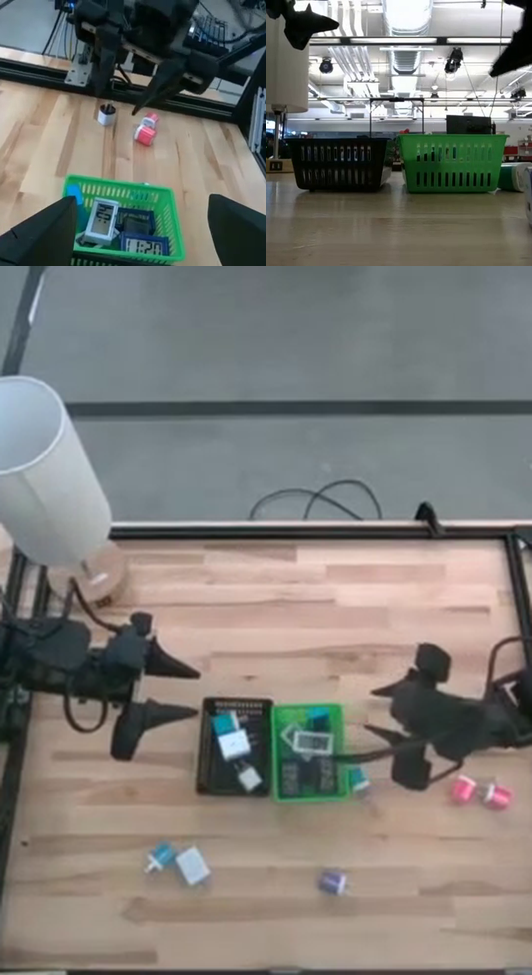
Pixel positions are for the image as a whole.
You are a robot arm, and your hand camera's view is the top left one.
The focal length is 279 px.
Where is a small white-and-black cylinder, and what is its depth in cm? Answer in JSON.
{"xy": [107, 115], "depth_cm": 56.9}
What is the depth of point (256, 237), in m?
0.075
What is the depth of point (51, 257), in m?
0.078
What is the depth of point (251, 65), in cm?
84.2
